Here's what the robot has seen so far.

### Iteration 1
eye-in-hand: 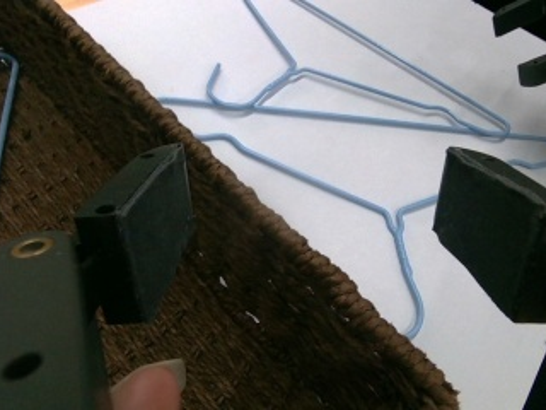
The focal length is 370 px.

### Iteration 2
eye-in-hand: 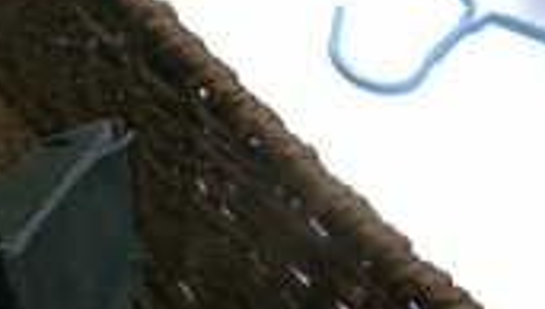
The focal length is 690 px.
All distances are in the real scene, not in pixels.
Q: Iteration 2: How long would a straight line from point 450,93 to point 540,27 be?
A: 3.3 inches
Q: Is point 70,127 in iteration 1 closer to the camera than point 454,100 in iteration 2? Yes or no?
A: Yes
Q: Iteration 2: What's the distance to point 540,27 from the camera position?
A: 15.1 inches
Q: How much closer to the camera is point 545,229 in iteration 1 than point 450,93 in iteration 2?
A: 10.6 inches
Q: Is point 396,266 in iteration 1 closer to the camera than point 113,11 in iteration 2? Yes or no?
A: No
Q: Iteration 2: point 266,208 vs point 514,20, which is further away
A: Point 514,20
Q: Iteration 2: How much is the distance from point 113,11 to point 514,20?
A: 10.7 inches
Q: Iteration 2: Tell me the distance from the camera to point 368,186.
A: 11.7 inches
